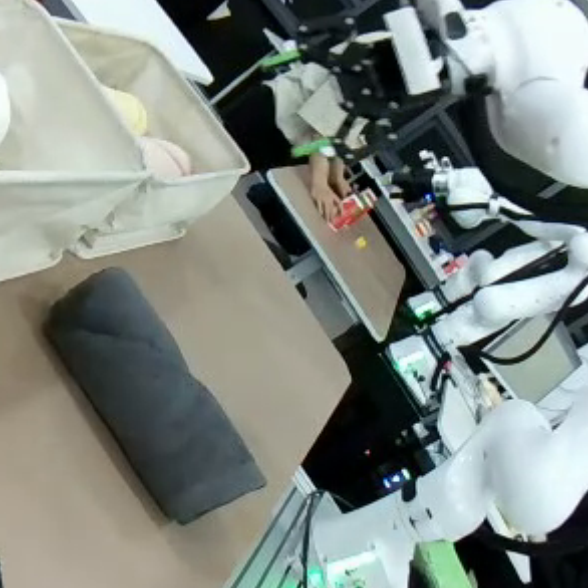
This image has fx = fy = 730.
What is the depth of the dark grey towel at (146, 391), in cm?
56.8
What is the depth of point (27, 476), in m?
0.487
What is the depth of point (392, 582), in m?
1.030
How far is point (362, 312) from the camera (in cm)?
211.2
